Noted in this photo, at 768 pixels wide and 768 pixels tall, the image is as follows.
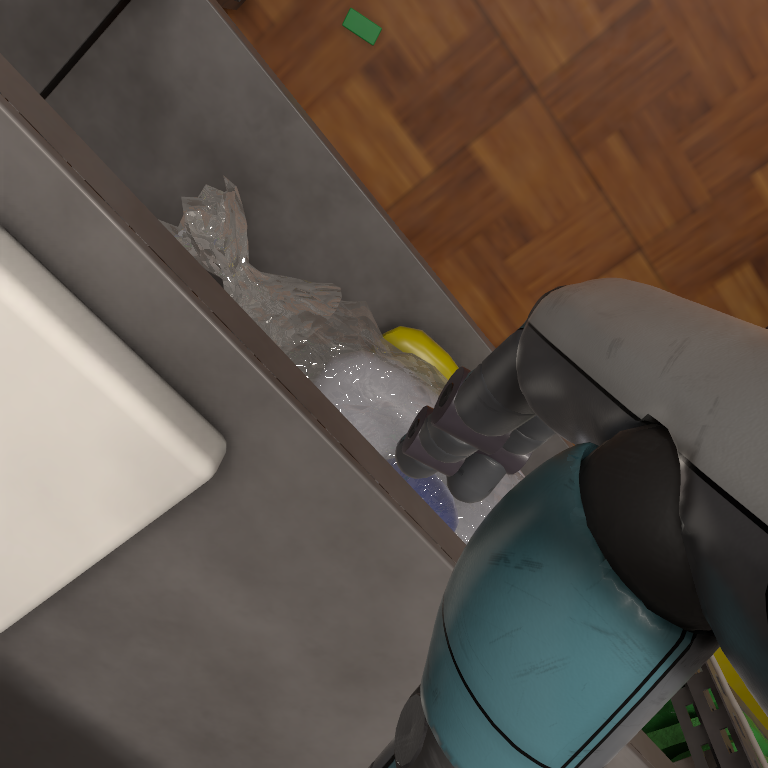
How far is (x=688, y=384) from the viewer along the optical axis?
0.307 ft

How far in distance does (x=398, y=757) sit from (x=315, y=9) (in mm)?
964

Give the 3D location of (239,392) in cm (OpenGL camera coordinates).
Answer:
(-6.8, -0.4, -30.8)

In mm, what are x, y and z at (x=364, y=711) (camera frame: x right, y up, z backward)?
(-12, -203, -407)

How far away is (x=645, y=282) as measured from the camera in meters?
1.028

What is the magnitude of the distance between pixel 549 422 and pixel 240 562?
0.261 meters

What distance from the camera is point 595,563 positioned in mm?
90

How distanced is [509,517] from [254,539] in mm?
269

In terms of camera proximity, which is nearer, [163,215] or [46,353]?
[46,353]

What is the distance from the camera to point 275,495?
0.334 meters

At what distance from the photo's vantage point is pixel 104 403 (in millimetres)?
278

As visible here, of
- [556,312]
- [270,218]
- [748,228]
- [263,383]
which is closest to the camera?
[556,312]

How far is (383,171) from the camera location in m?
0.977

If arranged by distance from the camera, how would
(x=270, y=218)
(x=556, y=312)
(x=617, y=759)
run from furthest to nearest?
1. (x=270, y=218)
2. (x=617, y=759)
3. (x=556, y=312)

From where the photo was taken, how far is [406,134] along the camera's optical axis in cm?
95.1

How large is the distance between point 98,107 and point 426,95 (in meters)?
0.447

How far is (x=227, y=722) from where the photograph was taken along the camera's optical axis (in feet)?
1.378

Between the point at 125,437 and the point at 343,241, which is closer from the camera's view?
the point at 125,437

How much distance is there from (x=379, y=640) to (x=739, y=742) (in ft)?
1.809

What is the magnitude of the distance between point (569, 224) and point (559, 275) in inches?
3.17

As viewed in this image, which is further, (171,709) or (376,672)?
(171,709)

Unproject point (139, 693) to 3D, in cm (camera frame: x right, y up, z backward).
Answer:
(-15.4, -19.5, -41.3)

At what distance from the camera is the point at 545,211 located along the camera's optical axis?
98.8 centimetres
